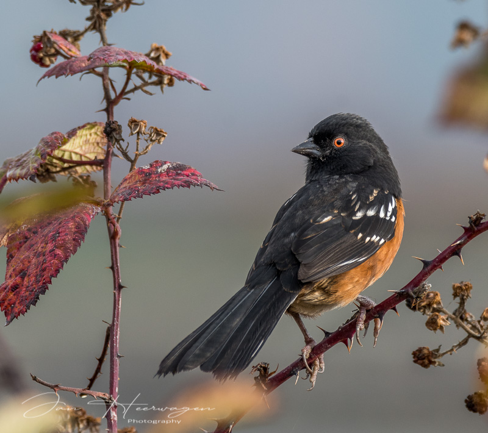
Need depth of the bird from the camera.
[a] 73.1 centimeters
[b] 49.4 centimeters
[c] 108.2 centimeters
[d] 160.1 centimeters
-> b
